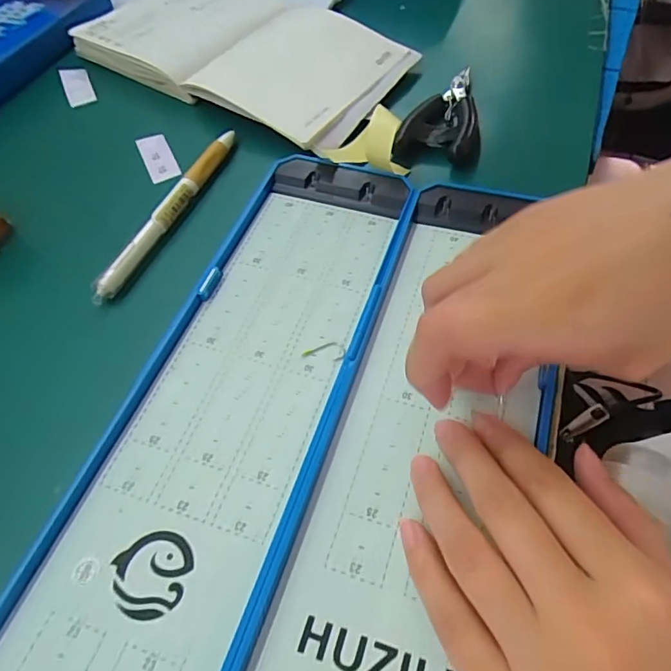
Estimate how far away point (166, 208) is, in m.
0.288
